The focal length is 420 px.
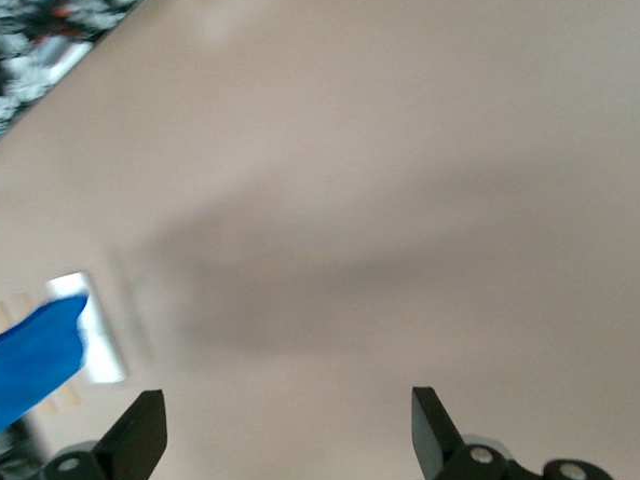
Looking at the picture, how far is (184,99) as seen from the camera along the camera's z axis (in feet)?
1.823

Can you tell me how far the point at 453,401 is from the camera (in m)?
0.482

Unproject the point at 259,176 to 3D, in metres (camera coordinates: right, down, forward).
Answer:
(-0.076, -0.080, 0.529)

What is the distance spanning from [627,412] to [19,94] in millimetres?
1045

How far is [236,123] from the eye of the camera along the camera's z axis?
0.524 m

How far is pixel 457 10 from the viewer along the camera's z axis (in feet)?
1.256

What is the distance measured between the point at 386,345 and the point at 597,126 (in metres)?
0.311

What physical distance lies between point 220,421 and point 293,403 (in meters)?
0.174

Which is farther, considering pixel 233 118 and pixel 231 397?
pixel 231 397

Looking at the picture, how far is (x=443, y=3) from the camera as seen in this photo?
387mm

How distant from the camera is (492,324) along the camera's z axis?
0.440 m

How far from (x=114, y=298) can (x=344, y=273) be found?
48.6 cm

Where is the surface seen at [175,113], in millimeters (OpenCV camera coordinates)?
(-198, -173, 570)

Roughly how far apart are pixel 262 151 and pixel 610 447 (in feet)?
1.594

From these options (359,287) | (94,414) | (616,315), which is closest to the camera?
(616,315)

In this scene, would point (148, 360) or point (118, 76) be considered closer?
point (118, 76)

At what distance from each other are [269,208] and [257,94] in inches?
5.47

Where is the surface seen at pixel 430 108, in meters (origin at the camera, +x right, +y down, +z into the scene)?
(0.109, -0.131, 0.416)

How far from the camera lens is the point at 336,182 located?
0.484m

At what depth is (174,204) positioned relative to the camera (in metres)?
0.619

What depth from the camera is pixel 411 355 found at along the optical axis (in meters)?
0.492

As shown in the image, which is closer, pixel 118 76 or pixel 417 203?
pixel 417 203

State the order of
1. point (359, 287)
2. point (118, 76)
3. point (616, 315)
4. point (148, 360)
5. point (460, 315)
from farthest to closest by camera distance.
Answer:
1. point (148, 360)
2. point (118, 76)
3. point (359, 287)
4. point (460, 315)
5. point (616, 315)
